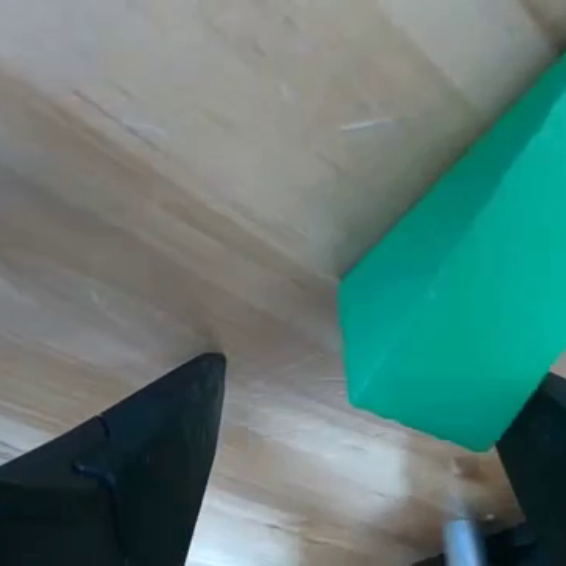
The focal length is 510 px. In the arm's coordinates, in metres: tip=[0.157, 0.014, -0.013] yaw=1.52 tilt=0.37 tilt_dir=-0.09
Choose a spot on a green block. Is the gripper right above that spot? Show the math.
Green block: at (535, 236)
Going straight down, the gripper lands at: (356, 351)
Gap right in the picture ≈ 0.021 m
Gap up in the picture ≈ 0.044 m
Picture right, in the arm's axes = (cos(yaw), sin(yaw)) = (cos(1.52), sin(1.52)) = (0.051, 0.999)
Picture up, in the arm's axes = (-sin(yaw), cos(yaw)) = (-0.999, 0.051)
Move = gap right × picture right + gap up × picture up = 0.021 × (0.051, 0.999) + 0.044 × (-0.999, 0.051) = (-0.043, 0.023) m
Goal = tip + move = (0.157, 0.014) + (-0.043, 0.023) = (0.114, 0.037) m
Length of the move = √((-0.043)² + 0.023²) = 0.049 m
Lined up (within 0.02 m)? 0.049 ≥ 0.02, so no
